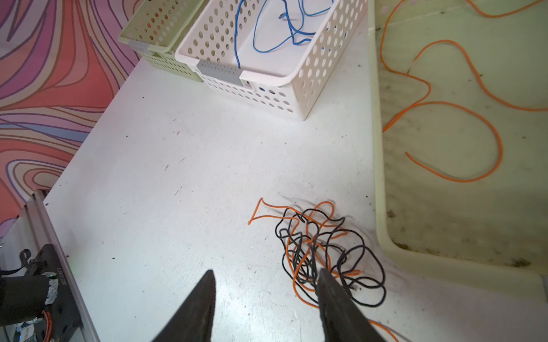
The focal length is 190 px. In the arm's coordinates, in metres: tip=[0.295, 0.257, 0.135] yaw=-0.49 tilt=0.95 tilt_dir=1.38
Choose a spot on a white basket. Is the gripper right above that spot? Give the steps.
White basket: at (280, 81)
Spot straight below the gripper: (305, 270)
Offset right in the image: about 0.006 m, ignoring height (the point only appears left of the landing spot because of the viewpoint)
Offset up in the image: about 0.159 m
Image right, in the arm's axes = (cos(yaw), sin(yaw)) = (cos(-0.49), sin(-0.49)) = (0.882, -0.471)
Image up, in the arm's axes = (-sin(yaw), cos(yaw)) = (0.471, 0.882)
Move = offset right * image right + offset up * image up = 0.006 * (0.882, -0.471) + 0.159 * (0.471, 0.882) = (0.080, 0.137) m
Target = tip + move = (0.295, 0.257) + (0.080, 0.137) = (0.375, 0.394) m
Length of the move = sqrt(0.080^2 + 0.137^2) = 0.159 m
Lined up (within 0.02 m)? 0.159 >= 0.02, so no
